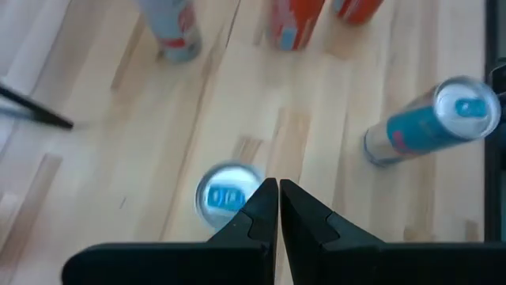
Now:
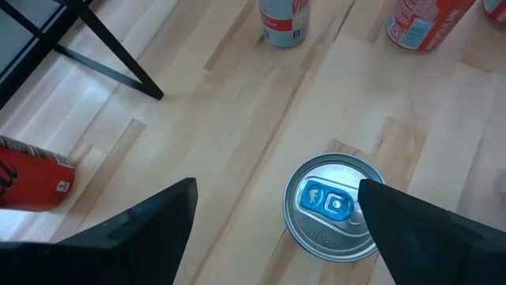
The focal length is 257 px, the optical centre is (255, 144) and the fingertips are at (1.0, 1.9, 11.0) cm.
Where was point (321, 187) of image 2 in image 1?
[220, 189]
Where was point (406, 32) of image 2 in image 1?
[280, 37]
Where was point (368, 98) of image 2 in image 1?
[263, 95]
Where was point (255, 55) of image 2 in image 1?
[158, 70]
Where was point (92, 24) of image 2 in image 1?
out of view
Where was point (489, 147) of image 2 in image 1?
[352, 118]
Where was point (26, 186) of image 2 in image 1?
out of view
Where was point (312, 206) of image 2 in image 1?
[217, 203]
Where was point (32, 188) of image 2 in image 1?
out of view
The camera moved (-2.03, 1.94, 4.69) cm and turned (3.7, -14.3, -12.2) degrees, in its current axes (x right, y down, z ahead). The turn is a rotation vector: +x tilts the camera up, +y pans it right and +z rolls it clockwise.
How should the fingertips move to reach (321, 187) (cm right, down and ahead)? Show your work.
In image 1: (220, 189)
Lens distortion: small
With the camera's turn undone = (220, 189) rotated by (-3.7, 14.3, 12.2) degrees = (273, 204)
Shift in x = 273 - 321 = -48 px
Pixels from centre = 273 - 255 = 18 px
Depth = (focal length · move right - pixels from centre · move ahead) / shift = (257 · (-2.03) - 18 · 4.69) / (-48) = (-521.71 - 84.42) / (-48) = -606.13 / (-48) = 12.6 cm
Right of the camera = (x - centre x) · depth / focal length = (321 - 255) · 12.6 / 257 = 3.2 cm
Down from the camera = (y - centre y) · depth / focal length = (187 - 144) · 12.6 / 257 = 2.1 cm
From the fingertips = (right, down, depth) - fingertips = (3.2, 2.1, 12.6) - (1.0, 1.9, 11.0) = (2.2, 0.2, 1.6) cm
Between the fingers? maybe
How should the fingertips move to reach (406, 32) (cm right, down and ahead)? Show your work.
In image 1: (280, 37)
Lens distortion: small
With the camera's turn undone = (280, 37) rotated by (-3.7, 14.3, 12.2) degrees = (368, 64)
Shift in x = 368 - 406 = -38 px
Pixels from centre = 368 - 255 = 113 px
Depth = (focal length · move right - pixels from centre · move ahead) / shift = (257 · (-2.03) - 113 · 4.69) / (-38) = (-521.71 - 529.97) / (-38) = -1051.68 / (-38) = 27.7 cm
Right of the camera ≈ 16.6 cm
Down from the camera ≈ -12.2 cm
From the fingertips = (right, down, depth) - fingertips = (16.6, -12.2, 27.7) - (1.0, 1.9, 11.0) = (15.6, -14.1, 16.7) cm
Between the fingers? no
